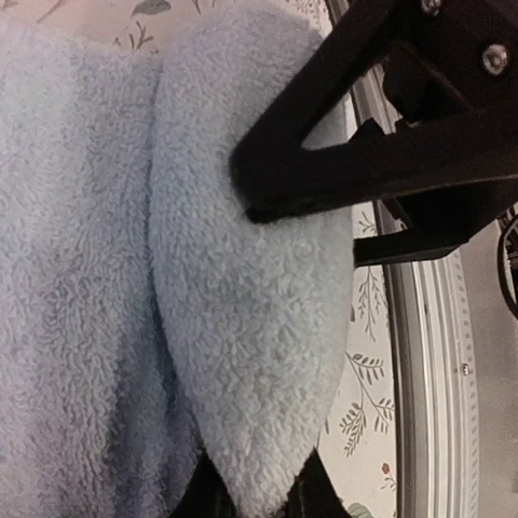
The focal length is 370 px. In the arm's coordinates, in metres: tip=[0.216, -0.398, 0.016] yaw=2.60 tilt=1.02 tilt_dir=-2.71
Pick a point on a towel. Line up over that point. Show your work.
Towel: at (114, 329)
Going straight down, the gripper lands at: (224, 432)
Gap right in the image ≈ -0.038 m
Gap up in the image ≈ 0.030 m
Image right, in the arm's axes = (cos(yaw), sin(yaw)) = (cos(2.60), sin(2.60)) = (-0.857, 0.516)
Image up, in the arm's axes = (-sin(yaw), cos(yaw)) = (-0.516, -0.857)
Move = gap right · image right + gap up · image up = -0.038 · (-0.857, 0.516) + 0.030 · (-0.516, -0.857) = (0.017, -0.045) m
Target = tip + move = (0.216, -0.398) + (0.017, -0.045) = (0.233, -0.443) m
Distance to move = √(0.017² + (-0.045)²) = 0.048 m
Lined up already (within 0.02 m)? 0.048 ≥ 0.02, so no
